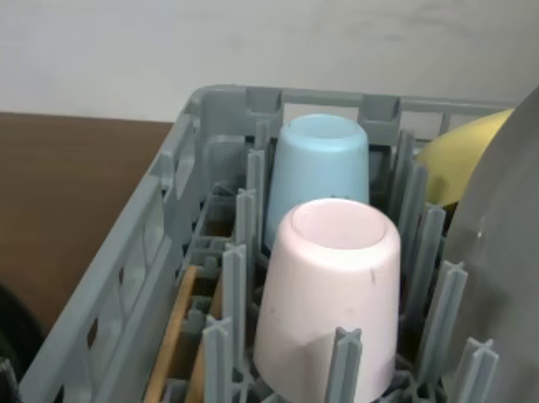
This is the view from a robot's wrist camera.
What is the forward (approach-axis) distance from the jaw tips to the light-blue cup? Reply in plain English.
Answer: The light-blue cup is 237 millimetres ahead.
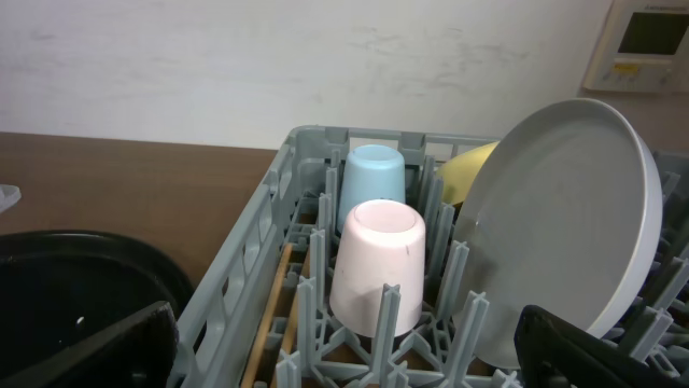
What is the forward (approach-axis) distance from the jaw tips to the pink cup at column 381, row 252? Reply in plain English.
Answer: The pink cup at column 381, row 252 is 121 millimetres ahead.
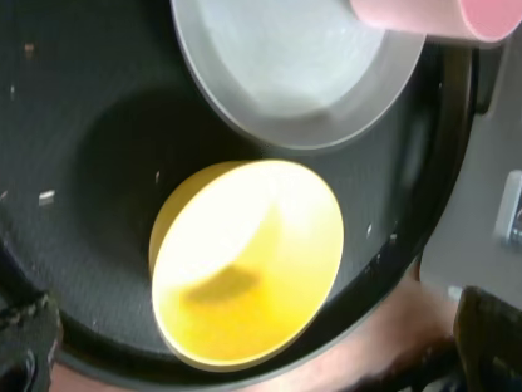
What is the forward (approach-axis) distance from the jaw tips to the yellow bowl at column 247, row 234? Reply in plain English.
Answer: The yellow bowl is 152 millimetres ahead.
